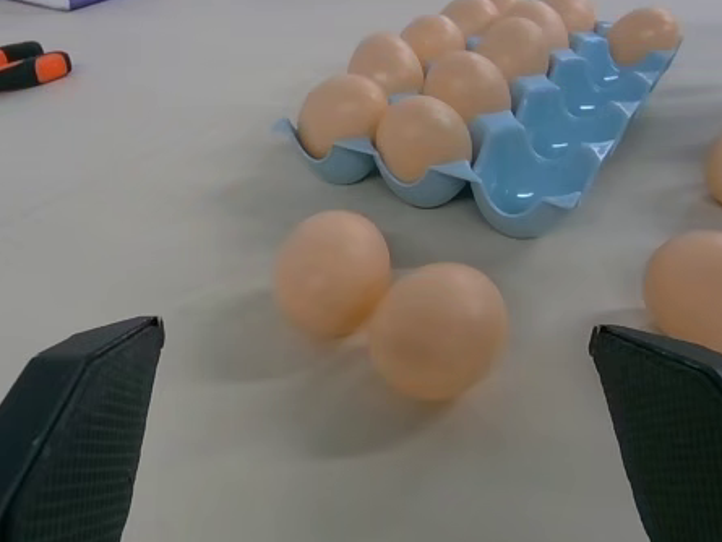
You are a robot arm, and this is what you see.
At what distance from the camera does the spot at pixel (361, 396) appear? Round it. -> roughly 8 inches
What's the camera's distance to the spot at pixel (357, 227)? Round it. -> roughly 8 inches
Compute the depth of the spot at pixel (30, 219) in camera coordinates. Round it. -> roughly 11 inches
